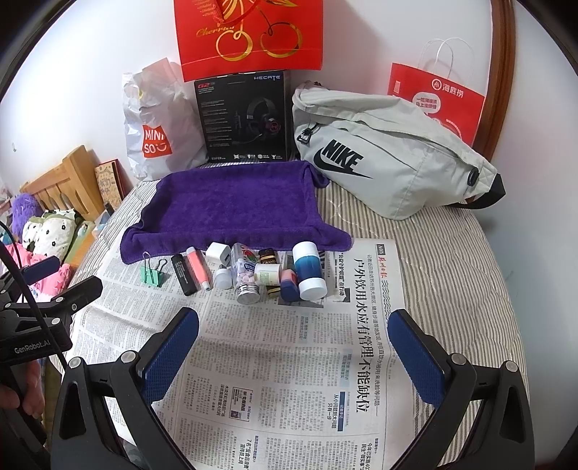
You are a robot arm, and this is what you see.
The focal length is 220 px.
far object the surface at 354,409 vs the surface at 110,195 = The surface at 110,195
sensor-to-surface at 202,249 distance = 343 mm
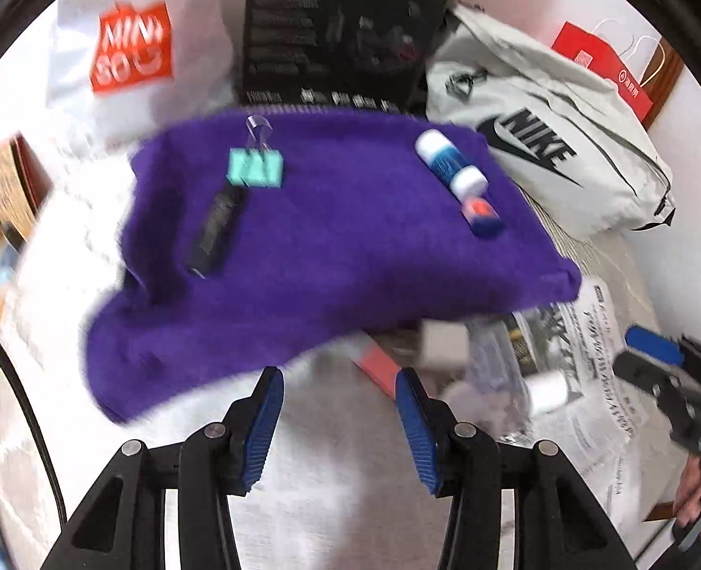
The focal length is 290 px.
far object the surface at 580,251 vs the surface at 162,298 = The surface at 580,251
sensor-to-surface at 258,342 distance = 135 mm
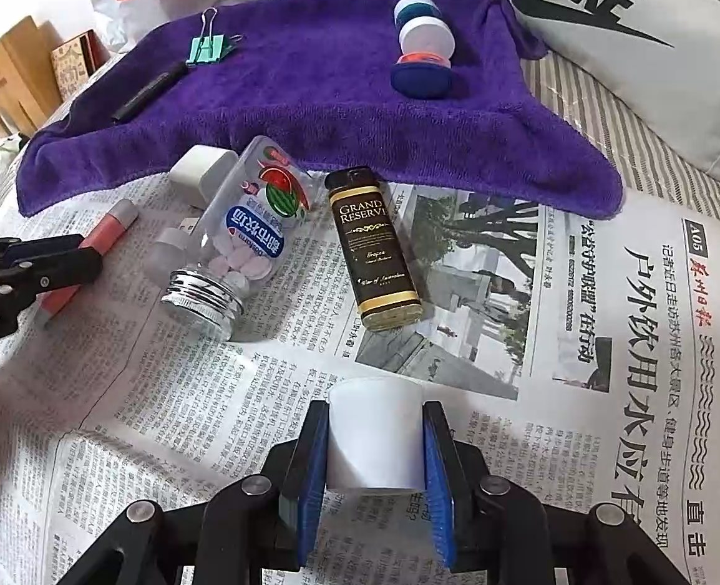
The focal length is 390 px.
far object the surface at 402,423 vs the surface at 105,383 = The surface at 105,383
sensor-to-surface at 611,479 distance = 101 mm
